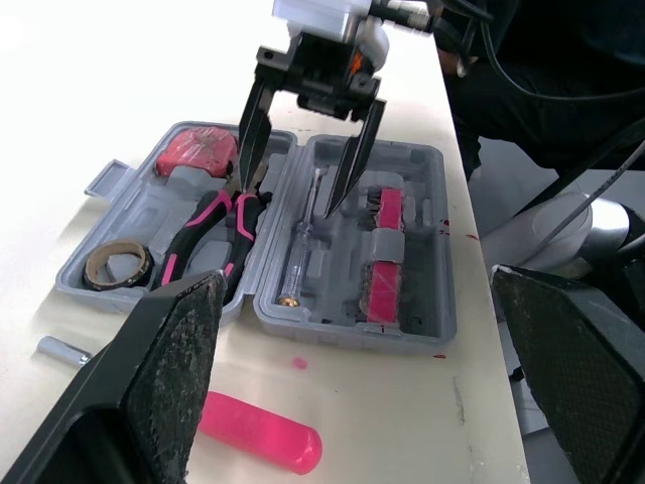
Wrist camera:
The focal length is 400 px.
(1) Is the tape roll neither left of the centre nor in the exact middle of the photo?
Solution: No.
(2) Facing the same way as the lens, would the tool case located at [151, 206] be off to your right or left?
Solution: Left.
